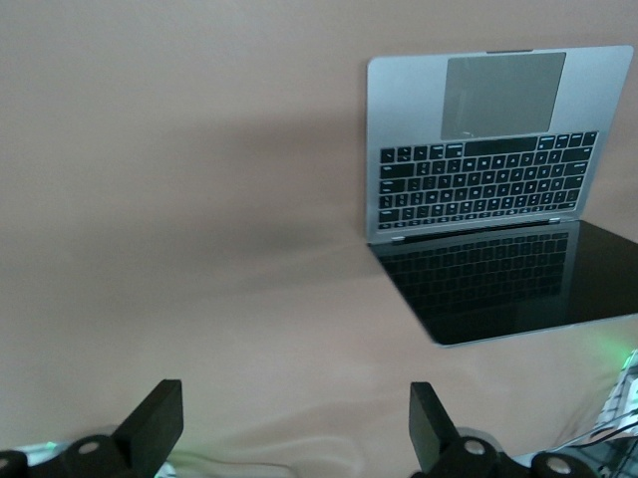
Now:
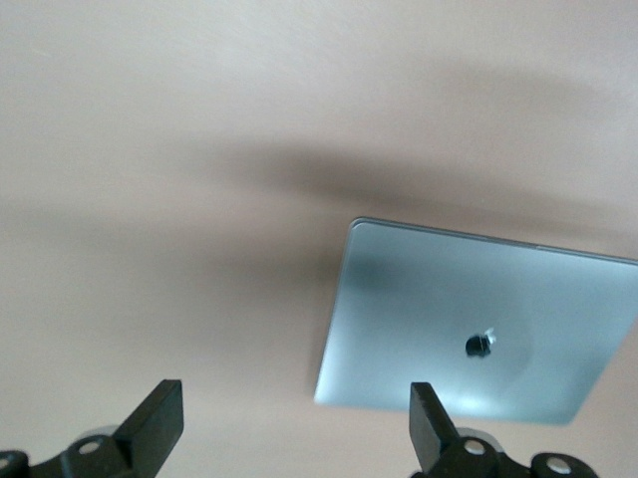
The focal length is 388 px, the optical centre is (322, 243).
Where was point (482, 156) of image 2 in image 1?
out of view
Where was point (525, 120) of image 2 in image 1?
out of view
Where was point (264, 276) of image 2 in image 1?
[304, 132]
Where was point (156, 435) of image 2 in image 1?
on the gripper
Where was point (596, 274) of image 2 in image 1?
[582, 63]
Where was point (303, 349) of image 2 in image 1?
[349, 193]
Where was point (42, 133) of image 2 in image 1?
[89, 40]
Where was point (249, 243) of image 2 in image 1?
[286, 104]
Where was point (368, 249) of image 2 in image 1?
[386, 84]
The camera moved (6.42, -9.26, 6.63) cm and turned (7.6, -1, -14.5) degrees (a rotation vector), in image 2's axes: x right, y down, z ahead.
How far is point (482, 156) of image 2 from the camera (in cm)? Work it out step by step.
Match in image 1: out of view, so can't triangulate
Depth ≈ 32.2 cm
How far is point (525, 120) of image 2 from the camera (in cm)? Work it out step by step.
Match in image 1: out of view, so can't triangulate
Depth ≈ 31.2 cm
